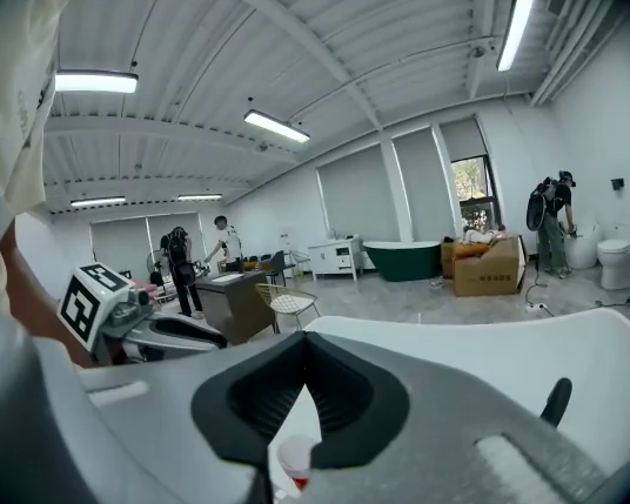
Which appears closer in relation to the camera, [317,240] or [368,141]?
[368,141]

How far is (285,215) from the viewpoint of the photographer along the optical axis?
4.482 meters

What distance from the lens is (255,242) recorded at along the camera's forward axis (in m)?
5.290

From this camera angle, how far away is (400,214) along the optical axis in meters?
3.110

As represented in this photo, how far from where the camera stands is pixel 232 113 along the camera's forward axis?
1.900 m

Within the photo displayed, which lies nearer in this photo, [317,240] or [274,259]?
[274,259]

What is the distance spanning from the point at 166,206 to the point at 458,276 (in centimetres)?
667.7

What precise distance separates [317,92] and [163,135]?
2.071 metres

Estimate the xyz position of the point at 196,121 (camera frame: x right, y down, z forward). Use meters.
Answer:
(-1.580, -1.774, 1.805)

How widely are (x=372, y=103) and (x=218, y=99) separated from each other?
2215mm

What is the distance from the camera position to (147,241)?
399.3cm

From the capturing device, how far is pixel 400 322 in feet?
5.403

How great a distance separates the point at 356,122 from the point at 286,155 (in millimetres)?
1526

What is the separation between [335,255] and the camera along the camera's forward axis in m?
3.393

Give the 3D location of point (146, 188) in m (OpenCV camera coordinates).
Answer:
(-3.551, -1.349, 2.765)

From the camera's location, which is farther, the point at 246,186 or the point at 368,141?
the point at 246,186

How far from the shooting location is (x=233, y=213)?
5546 millimetres
